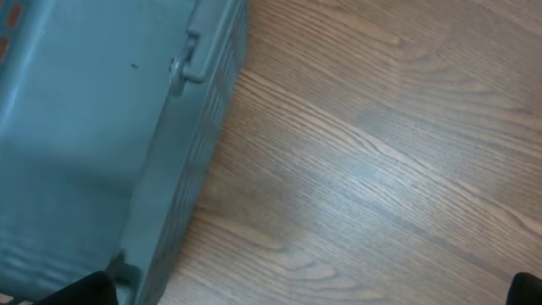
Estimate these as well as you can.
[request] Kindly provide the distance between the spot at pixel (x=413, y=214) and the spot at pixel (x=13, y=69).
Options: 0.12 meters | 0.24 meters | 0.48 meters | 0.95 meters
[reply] 0.48 meters
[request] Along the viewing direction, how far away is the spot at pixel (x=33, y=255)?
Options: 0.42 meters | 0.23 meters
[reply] 0.42 meters
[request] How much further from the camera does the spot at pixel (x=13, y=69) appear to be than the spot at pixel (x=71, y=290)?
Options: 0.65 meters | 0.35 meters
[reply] 0.35 meters
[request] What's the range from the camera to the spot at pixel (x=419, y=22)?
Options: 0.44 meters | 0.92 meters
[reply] 0.44 meters
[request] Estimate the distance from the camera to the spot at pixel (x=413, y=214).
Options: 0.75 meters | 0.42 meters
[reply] 0.42 meters
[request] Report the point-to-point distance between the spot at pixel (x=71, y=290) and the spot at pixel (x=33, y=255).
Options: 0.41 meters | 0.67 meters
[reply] 0.41 meters
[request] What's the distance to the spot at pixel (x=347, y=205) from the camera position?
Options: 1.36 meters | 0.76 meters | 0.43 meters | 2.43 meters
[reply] 0.43 meters
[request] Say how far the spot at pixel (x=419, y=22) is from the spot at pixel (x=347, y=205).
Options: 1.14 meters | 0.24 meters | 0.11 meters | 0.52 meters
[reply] 0.24 meters
